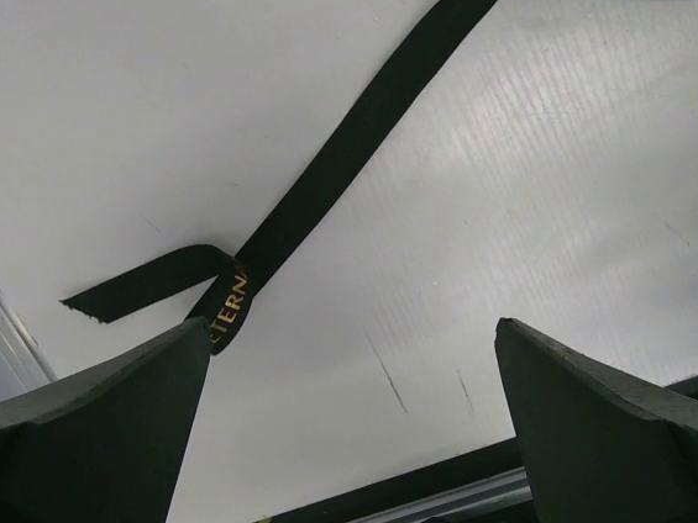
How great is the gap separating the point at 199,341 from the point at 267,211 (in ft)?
0.497

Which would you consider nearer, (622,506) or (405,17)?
(622,506)

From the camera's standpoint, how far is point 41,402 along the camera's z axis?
0.271 feet

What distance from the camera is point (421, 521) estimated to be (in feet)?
1.077

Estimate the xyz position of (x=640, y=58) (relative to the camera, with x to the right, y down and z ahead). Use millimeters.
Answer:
(148, -103, 243)

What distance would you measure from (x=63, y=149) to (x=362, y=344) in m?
0.212

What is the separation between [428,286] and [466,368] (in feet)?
0.191

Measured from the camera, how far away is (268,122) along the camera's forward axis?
271 millimetres

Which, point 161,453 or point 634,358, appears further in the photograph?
point 634,358

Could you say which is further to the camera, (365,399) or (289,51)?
(365,399)

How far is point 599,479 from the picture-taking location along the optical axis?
84 millimetres

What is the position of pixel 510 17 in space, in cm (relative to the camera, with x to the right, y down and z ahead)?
(8.2, -12.3, 24.5)

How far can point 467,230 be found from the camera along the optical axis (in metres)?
0.274

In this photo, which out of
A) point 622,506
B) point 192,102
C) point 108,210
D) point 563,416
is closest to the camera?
point 622,506

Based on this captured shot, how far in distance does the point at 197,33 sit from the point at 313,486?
0.291 m

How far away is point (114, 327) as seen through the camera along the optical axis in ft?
1.029

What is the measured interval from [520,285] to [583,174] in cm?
7.0

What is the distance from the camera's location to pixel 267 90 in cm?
26.7

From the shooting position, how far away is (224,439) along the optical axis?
12.83 inches

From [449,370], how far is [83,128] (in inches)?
10.25

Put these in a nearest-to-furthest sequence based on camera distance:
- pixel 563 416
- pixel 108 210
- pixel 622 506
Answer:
1. pixel 622 506
2. pixel 563 416
3. pixel 108 210

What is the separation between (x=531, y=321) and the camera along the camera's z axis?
0.284 meters

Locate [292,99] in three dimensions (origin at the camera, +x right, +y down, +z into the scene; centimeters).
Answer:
(-3.1, -8.8, 26.7)
